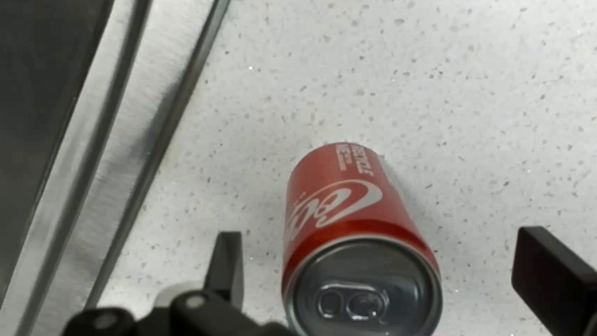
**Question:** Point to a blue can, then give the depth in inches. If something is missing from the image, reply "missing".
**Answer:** missing

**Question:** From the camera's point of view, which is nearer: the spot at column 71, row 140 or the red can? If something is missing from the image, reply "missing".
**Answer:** The red can.

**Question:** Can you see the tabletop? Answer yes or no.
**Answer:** Yes.

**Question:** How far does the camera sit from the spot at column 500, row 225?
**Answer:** 11.2 inches.

